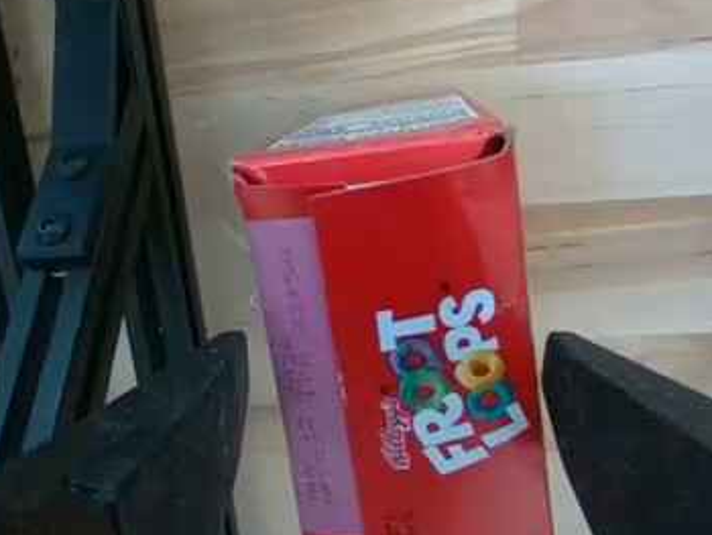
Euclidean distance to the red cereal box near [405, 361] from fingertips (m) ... 0.010
